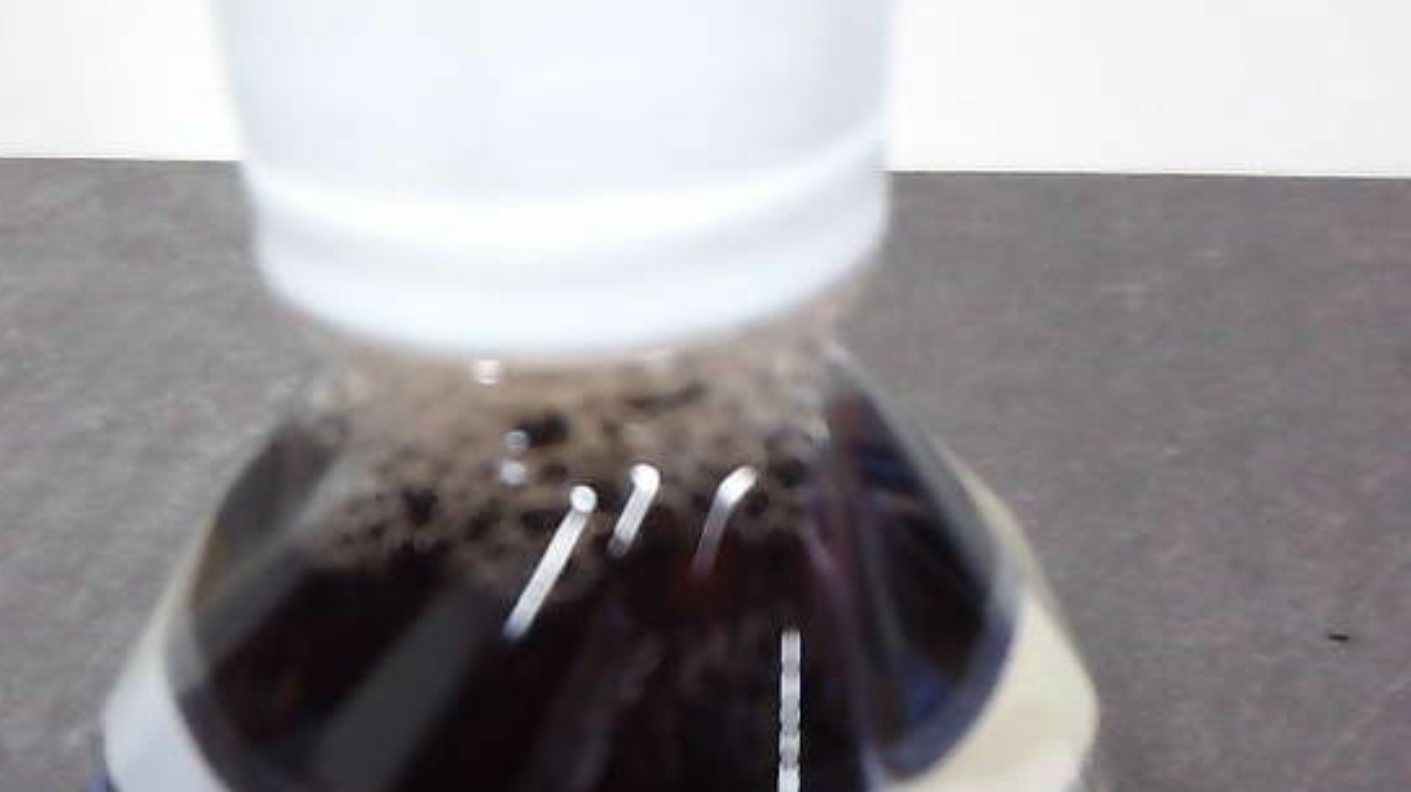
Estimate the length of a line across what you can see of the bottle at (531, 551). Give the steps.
Actual span: about 25.2 cm
Opposite edges: (191, 550), (1030, 554)
Apparent span = sqrt((1030 - 191)^2 + (554 - 550)^2) = 839 px
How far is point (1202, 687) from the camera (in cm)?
29.5
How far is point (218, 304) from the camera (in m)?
0.491
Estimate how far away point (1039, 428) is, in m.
0.385
